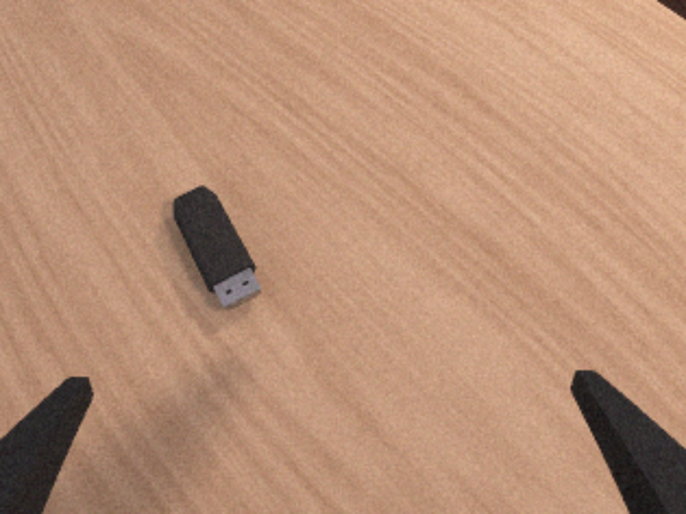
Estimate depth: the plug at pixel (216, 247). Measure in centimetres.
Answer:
Roughly 18.2 cm.
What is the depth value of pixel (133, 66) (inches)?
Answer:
Roughly 9.6 in.
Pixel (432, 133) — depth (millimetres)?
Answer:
Roughly 215 mm.
